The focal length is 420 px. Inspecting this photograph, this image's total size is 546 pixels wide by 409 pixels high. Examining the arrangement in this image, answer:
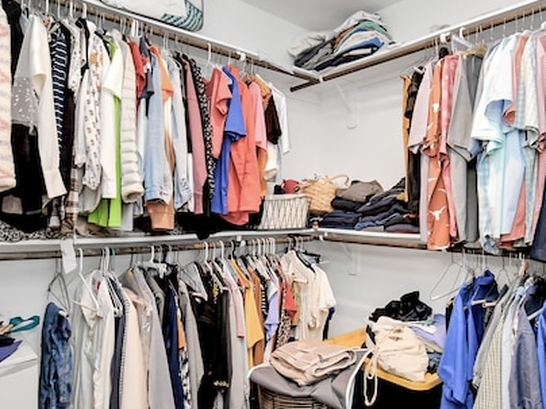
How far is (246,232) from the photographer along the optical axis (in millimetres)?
2359

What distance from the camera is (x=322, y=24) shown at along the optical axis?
9.84 ft

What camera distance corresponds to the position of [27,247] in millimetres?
1987

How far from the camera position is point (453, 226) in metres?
1.74

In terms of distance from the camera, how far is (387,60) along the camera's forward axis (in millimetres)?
2394

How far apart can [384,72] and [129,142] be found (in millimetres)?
1642

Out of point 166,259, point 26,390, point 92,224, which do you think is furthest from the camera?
point 166,259

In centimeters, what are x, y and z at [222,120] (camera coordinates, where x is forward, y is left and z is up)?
(212, 24, 41)

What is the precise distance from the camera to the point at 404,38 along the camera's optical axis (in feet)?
8.46

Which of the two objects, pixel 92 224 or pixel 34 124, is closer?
pixel 34 124

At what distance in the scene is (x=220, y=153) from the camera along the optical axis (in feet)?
6.94

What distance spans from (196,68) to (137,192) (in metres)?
0.71

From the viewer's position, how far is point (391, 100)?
2.59 meters

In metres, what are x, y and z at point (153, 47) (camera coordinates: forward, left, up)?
(1.97, 0.52, 0.70)

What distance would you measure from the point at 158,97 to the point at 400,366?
1.62 m

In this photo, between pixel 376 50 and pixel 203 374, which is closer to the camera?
pixel 203 374

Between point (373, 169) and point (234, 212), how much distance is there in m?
1.08

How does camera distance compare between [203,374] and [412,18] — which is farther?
[412,18]

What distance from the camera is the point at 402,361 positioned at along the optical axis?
185cm

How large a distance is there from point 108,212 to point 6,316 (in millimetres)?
660

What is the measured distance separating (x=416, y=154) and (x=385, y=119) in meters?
0.71

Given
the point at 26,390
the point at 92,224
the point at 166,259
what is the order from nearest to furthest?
1. the point at 26,390
2. the point at 92,224
3. the point at 166,259

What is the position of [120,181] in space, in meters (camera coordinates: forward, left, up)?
(1.79, 0.60, 0.09)
